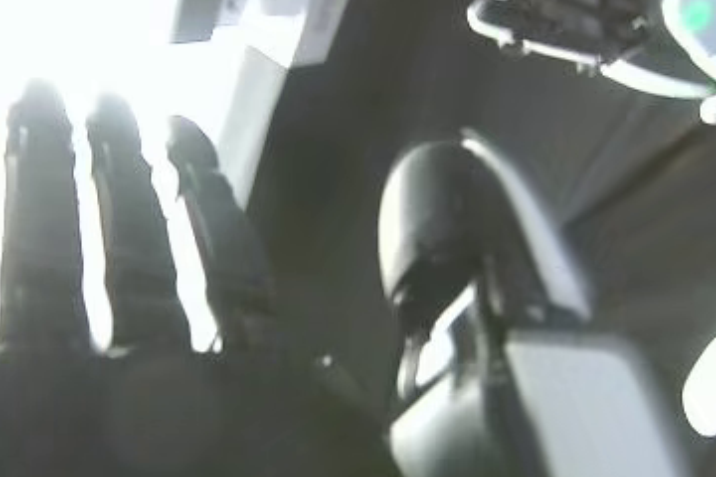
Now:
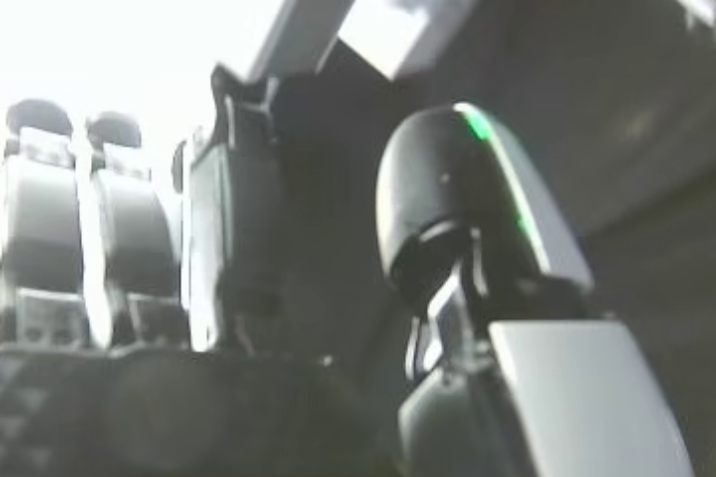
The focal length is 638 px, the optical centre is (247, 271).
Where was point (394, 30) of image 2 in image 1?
[277, 31]
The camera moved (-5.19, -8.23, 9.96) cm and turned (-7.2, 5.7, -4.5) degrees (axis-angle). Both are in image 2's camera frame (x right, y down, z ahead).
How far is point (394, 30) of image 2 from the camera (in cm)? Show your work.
In image 1: (277, 31)
Lens distortion: small
With the camera's turn undone = (277, 31) rotated by (7.2, -5.7, 4.5) degrees = (236, -64)
Disparity in x = 236 - 394 = -158 px
Pixels from centre = 236 - 247 = -11 px
Depth = (focal length · move right - pixels from centre · move ahead) / disparity = (638 · (-5.19) - (-11) · 9.96) / (-158) = (-3311.22 - (-109.56)) / (-158) = -3201.66 / (-158) = 20.3 cm
